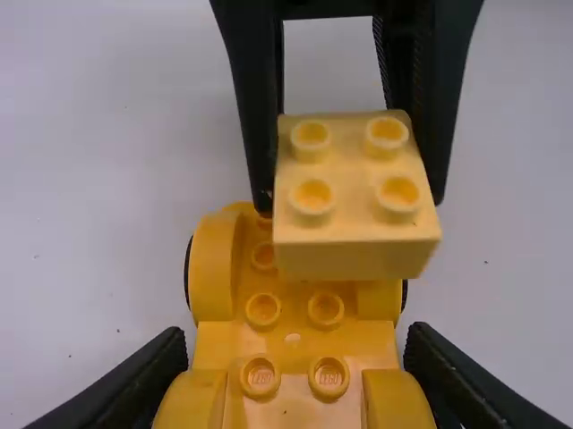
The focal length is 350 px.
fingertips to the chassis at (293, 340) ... 0.3 in
